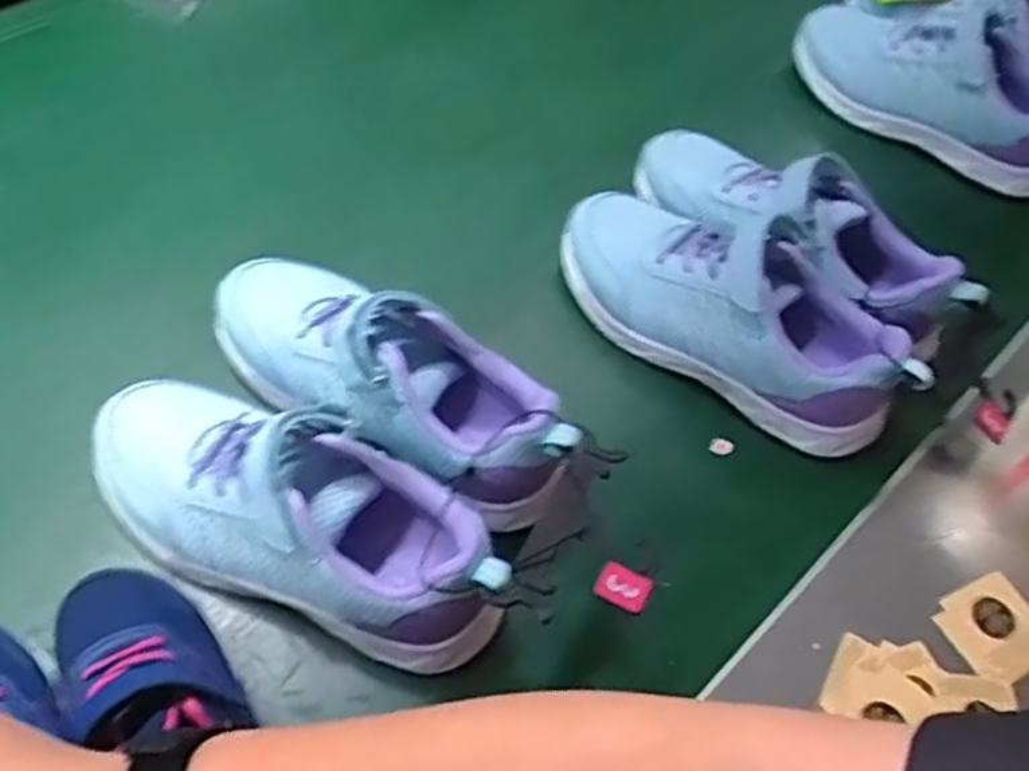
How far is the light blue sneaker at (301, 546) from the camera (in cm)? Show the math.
Opposite edges: (92, 432), (503, 610)
Real span parallel to the image plane ≈ 23.3 cm
Apparent span = √((503 − 92)² + (610 − 432)²) = 448 px
Focal length ≈ 880 px
Distance = focal length × real span ÷ apparent span = 880 × 23.3 ÷ 448 = 45.8 cm
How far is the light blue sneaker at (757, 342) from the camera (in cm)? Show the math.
Opposite edges: (570, 214), (892, 401)
Real span parallel to the image plane ≈ 23.5 cm
Apparent span = √((892 − 570)² + (401 − 214)²) = 372 px
Distance = focal length × real span ÷ apparent span = 880 × 23.5 ÷ 372 = 55.6 cm
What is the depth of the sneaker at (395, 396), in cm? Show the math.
Opposite edges: (220, 280), (562, 473)
Real span parallel to the image plane ≈ 22.3 cm
Apparent span = √((562 − 220)² + (473 − 280)²) = 393 px
Distance = focal length × real span ÷ apparent span = 880 × 22.3 ÷ 393 = 49.9 cm
